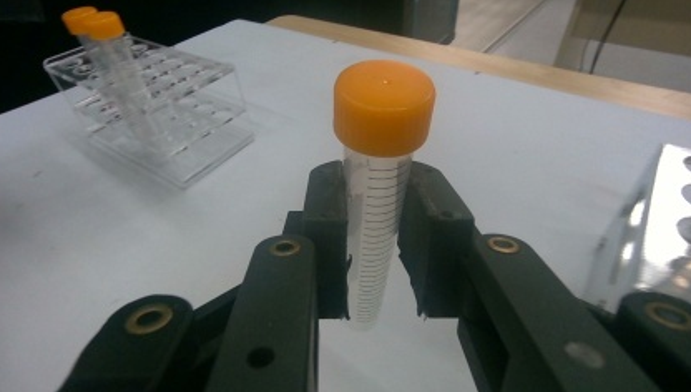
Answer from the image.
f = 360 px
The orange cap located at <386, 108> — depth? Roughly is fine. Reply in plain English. 7 cm.
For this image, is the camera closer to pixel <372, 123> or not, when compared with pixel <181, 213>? yes
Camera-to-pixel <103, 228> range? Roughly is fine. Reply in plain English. Roughly 26 cm from the viewpoint.
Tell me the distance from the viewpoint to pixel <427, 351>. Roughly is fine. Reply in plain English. Pixel <427, 351> sits about 19 cm away.
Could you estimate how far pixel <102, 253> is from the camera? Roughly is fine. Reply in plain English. Close to 25 cm.
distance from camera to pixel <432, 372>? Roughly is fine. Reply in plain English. Looks like 18 cm.
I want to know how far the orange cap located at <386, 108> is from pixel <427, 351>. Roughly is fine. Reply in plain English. About 16 cm apart.
